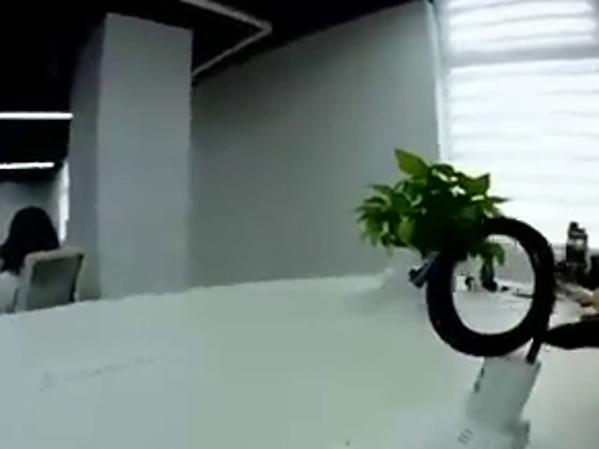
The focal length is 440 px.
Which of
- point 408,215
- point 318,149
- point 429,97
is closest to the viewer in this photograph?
point 408,215

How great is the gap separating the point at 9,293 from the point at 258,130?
2464 mm

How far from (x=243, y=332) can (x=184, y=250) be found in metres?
2.903

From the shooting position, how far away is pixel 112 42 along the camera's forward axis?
2.854 m

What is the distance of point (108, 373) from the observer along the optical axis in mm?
434

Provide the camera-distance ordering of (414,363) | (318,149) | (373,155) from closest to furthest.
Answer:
(414,363), (373,155), (318,149)

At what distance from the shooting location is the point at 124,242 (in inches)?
119.74

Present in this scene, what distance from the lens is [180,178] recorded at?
3361 mm

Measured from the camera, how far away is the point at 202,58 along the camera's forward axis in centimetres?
393.9

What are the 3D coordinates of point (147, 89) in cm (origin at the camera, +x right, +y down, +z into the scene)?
(-112.1, -108.2, 310.2)

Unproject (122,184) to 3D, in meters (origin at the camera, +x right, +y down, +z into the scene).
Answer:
(-1.273, -0.339, 3.011)

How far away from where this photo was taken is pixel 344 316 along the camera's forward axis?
0.777 m

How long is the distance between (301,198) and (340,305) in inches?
93.24

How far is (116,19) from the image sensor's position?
285.0cm

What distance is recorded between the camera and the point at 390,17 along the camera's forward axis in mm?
2733

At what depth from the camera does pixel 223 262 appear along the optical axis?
3.863 metres

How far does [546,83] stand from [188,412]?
2541 mm

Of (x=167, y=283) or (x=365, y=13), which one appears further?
(x=167, y=283)

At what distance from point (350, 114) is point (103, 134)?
5.656 ft

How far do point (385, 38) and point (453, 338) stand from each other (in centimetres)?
287.9

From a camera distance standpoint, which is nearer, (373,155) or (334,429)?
(334,429)

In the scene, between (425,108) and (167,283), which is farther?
(167,283)

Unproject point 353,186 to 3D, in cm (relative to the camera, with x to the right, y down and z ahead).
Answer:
(35.7, -26.2, 292.4)
